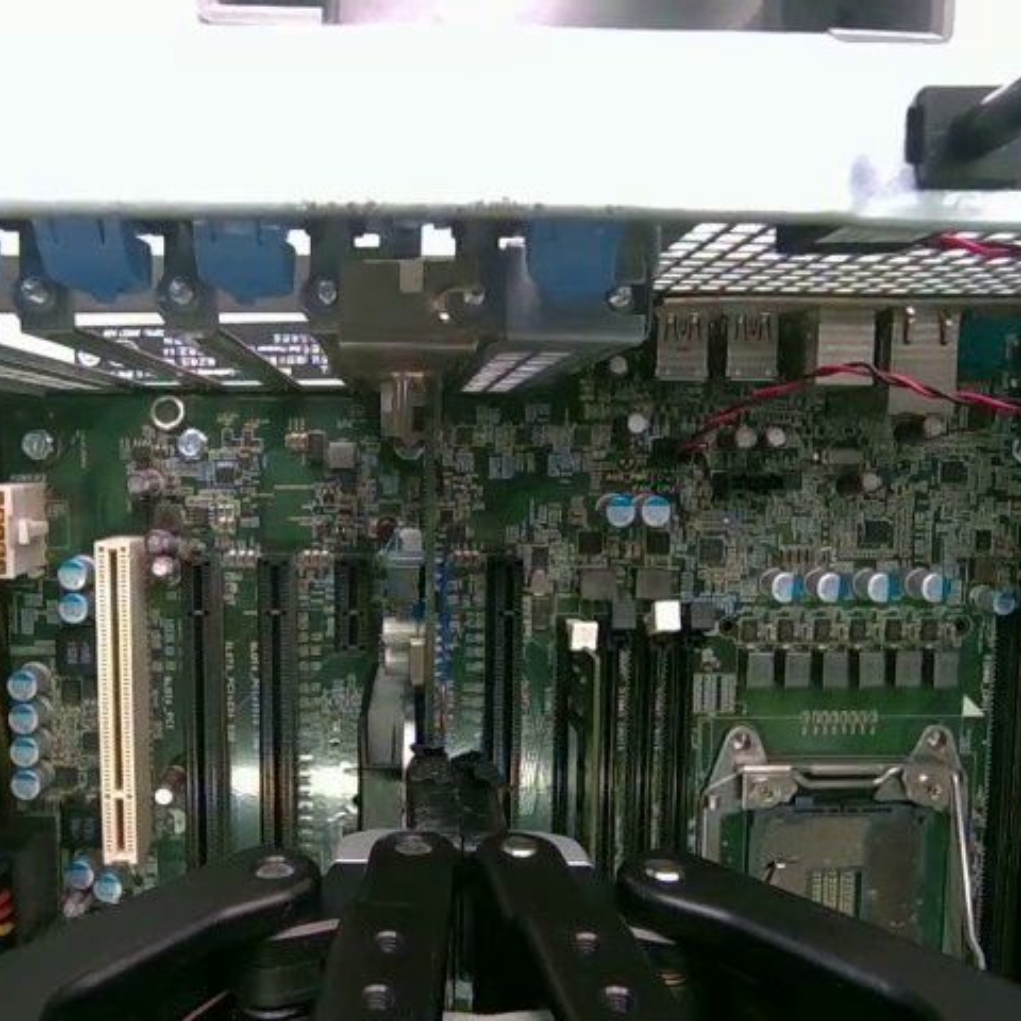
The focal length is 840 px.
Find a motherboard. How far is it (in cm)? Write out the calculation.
Position in the image: (707, 639)
Edge pixels: (11, 613), (995, 664)
Size in pixels = √((995 - 11)² + (664 - 613)²) = 985 px
Physical size ≈ 27.4 cm
Distance = focal length × physical size / size in pixels = 840 × 27.4 / 985 = 23.4 cm
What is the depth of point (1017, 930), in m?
0.238
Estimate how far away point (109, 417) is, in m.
0.225
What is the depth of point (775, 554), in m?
0.230
